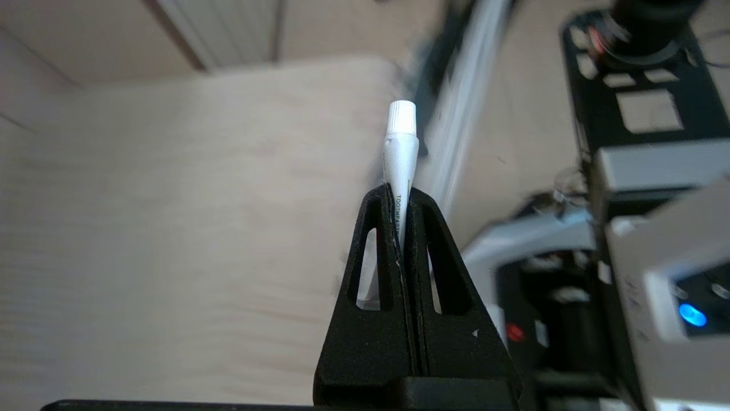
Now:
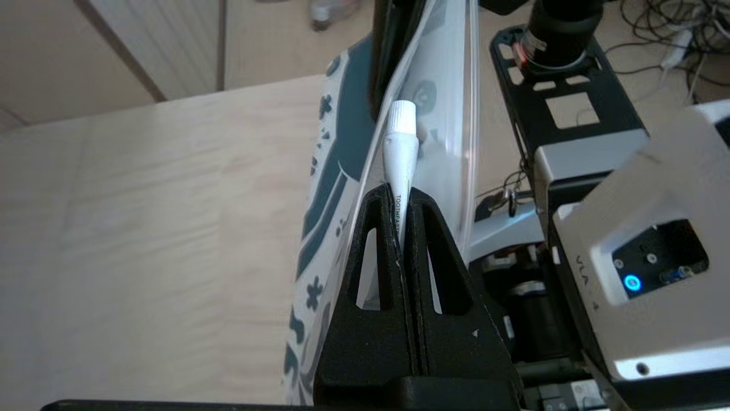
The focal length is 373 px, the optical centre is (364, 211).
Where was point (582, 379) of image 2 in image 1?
[611, 398]
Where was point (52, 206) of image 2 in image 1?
[91, 172]
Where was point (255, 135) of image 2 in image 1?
[289, 116]
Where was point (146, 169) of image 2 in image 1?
[179, 143]
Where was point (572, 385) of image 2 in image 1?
[601, 402]
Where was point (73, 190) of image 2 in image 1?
[111, 157]
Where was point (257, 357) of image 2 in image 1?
[265, 349]
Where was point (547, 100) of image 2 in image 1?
[619, 98]
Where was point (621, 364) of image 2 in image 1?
[663, 404]
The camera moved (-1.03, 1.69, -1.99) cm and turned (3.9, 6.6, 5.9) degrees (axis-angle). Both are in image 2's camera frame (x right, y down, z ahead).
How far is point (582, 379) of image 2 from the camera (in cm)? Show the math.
Same point in image 1: (611, 398)
Lens distortion: small
Without the rotation = (611, 398) rotated by (-3.9, -6.6, -5.9) degrees = (578, 393)
Shift in y = 393 − 379 = 14 px
Pixels from centre = 393 − 211 = 182 px
Depth = (focal length × move down − pixels from centre × move ahead) ÷ shift = (373 × 1.69 − 182 × (-1.99)) ÷ 14 = (630.37 − (-362.18)) ÷ 14 = 992.55 ÷ 14 = 70.9 cm
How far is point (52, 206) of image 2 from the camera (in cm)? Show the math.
Same point in image 1: (91, 172)
Lens distortion: small
Without the rotation = (91, 172) rotated by (-3.9, -6.6, -5.9) degrees = (18, 228)
Shift in x = 18 − 52 = -34 px
Pixels from centre = 18 − 364 = -346 px
Depth = (focal length × move right − pixels from centre × move ahead) ÷ shift = (373 × (-1.03) − (-346) × (-1.99)) ÷ (-34) = (-384.19 − 688.54) ÷ (-34) = -1072.73 ÷ (-34) = 31.6 cm
